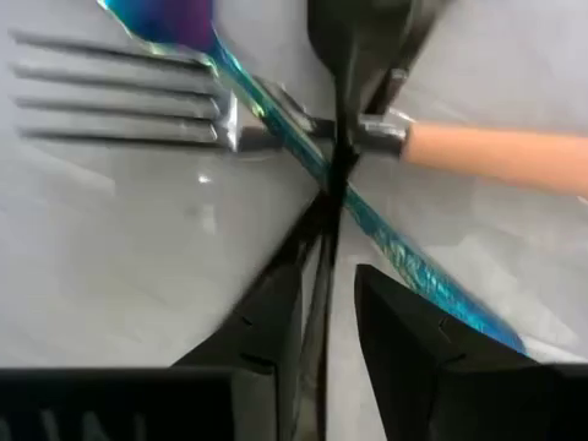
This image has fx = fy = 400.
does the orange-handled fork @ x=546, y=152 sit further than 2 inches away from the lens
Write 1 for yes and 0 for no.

1

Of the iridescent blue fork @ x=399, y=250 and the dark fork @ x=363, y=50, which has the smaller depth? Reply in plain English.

Of the iridescent blue fork @ x=399, y=250 and the dark fork @ x=363, y=50, the one in front from the camera's view is the dark fork.

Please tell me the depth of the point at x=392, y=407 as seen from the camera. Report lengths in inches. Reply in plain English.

The z-distance from the camera to the point at x=392, y=407 is 3.2 inches.

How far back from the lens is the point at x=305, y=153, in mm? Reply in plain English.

Along the camera's viewing axis, the point at x=305, y=153 is 110 millimetres out.

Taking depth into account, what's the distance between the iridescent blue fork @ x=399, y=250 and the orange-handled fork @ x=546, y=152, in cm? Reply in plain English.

The Euclidean distance from the iridescent blue fork @ x=399, y=250 to the orange-handled fork @ x=546, y=152 measures 4.8 centimetres.

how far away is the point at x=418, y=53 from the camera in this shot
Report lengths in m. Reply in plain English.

Measured from the camera, the point at x=418, y=53 is 0.109 metres away.

